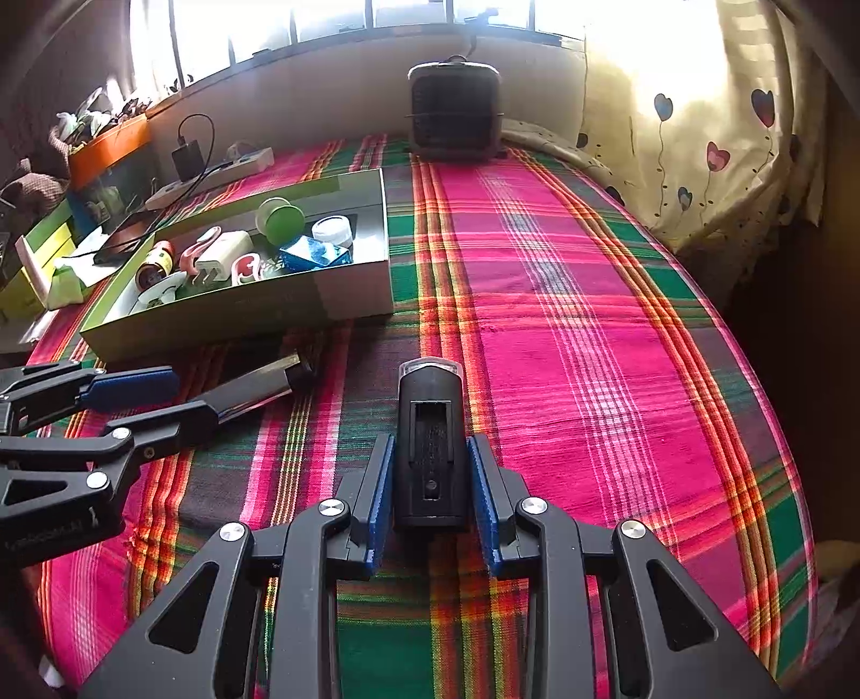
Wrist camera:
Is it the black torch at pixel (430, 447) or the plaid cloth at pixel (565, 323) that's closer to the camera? The black torch.
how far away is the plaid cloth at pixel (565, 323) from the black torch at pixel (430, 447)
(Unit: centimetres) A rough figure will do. 11 cm.
